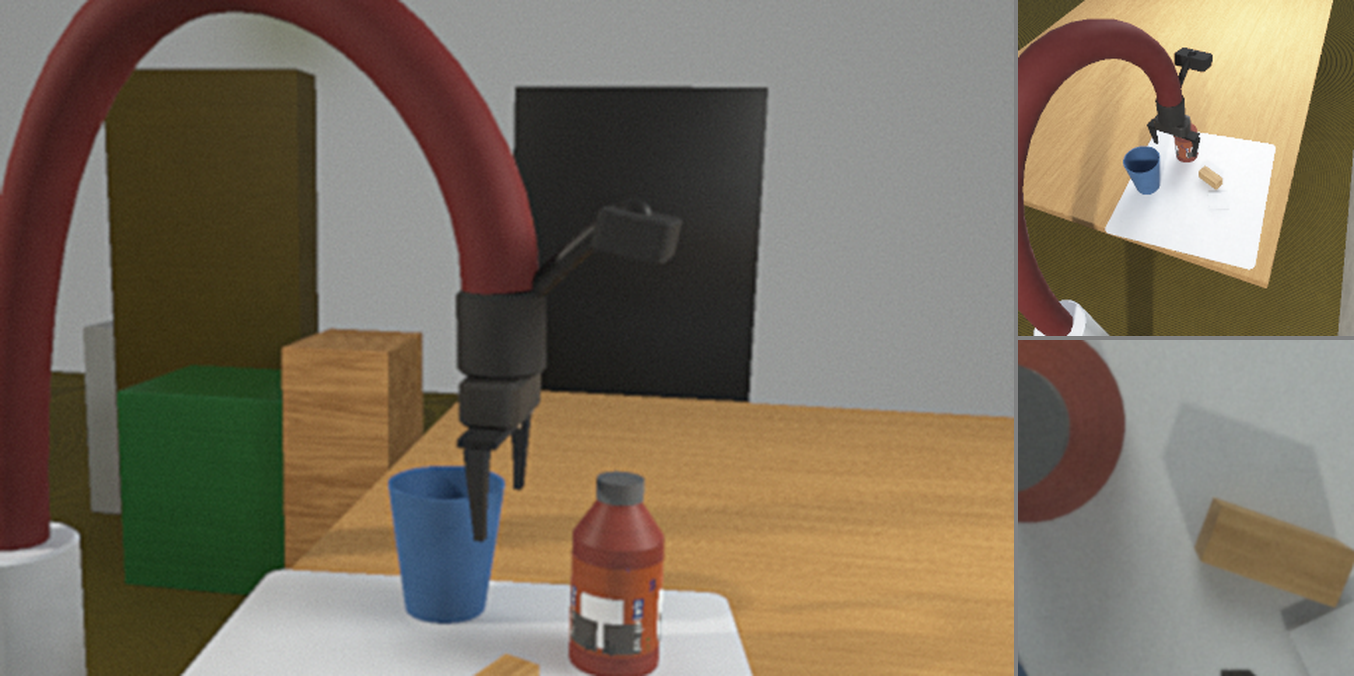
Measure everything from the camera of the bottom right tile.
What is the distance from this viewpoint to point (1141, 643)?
0.896 ft

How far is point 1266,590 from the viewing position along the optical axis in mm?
275

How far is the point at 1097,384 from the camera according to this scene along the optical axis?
6.46 inches

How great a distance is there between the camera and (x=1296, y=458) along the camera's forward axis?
0.875 ft

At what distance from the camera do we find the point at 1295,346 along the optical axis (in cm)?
25.9

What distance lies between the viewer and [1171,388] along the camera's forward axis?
25.6cm

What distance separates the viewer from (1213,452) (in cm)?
26.2

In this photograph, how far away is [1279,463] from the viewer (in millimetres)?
266

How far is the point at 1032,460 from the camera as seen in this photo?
5.38 inches
